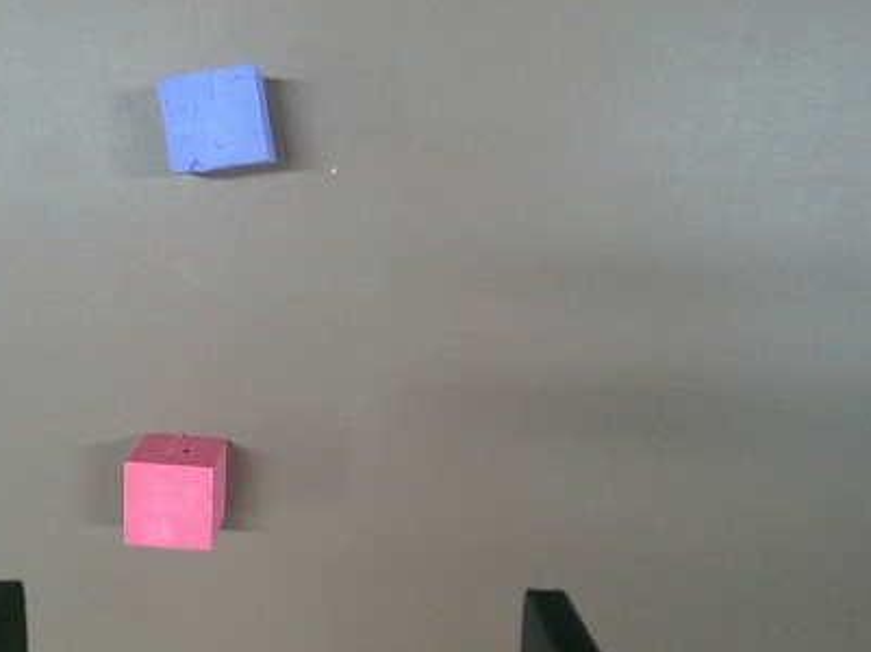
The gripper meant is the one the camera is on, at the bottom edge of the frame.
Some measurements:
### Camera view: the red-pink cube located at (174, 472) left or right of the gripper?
Left.

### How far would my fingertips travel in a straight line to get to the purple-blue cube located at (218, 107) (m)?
0.406 m.

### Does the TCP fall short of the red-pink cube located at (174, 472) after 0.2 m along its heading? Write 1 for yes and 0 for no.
1

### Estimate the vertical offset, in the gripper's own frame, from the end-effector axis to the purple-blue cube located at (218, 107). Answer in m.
0.160 m up.

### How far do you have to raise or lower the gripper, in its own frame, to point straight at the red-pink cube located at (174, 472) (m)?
0.074 m down.

